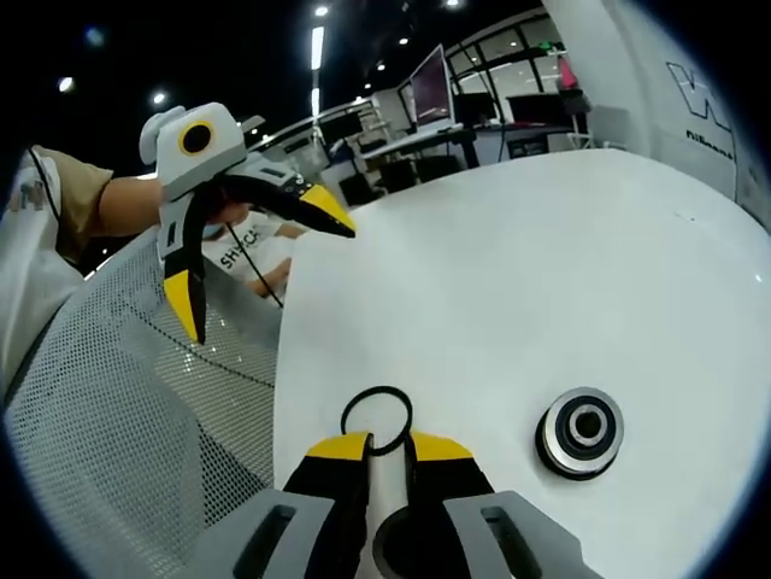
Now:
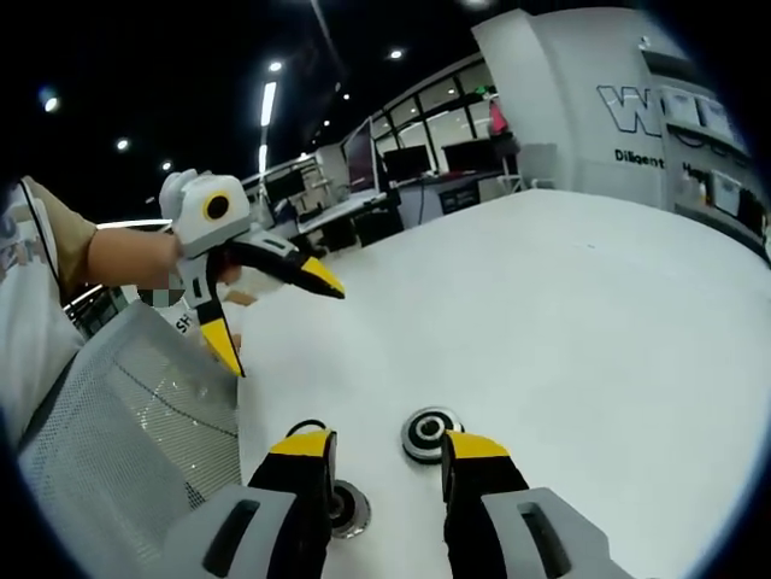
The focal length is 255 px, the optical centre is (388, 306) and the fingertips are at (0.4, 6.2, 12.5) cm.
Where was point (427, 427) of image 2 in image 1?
[583, 422]
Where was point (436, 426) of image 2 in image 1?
[598, 420]
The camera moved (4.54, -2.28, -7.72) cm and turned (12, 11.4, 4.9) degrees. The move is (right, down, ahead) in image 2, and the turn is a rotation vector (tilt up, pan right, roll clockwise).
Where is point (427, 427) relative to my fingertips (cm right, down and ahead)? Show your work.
In image 1: (583, 422)
Lens distortion: too large to triangulate
Depth ~ 15.8 cm
Right of the camera ~ 2.6 cm
Down from the camera ~ 8.2 cm
From the fingertips = (right, down, depth) - fingertips = (2.6, 8.2, 15.8) - (0.4, 6.2, 12.5) = (2.2, 2.0, 3.3) cm
Between the fingers? no
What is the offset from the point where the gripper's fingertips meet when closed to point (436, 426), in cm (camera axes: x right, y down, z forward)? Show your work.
In image 1: (598, 420)
Lens distortion: too large to triangulate
Depth ~ 15.6 cm
Right of the camera ~ 3.2 cm
Down from the camera ~ 8.1 cm
From the fingertips = (right, down, depth) - fingertips = (3.2, 8.1, 15.6) - (0.4, 6.2, 12.5) = (2.8, 1.9, 3.1) cm
Between the fingers? no
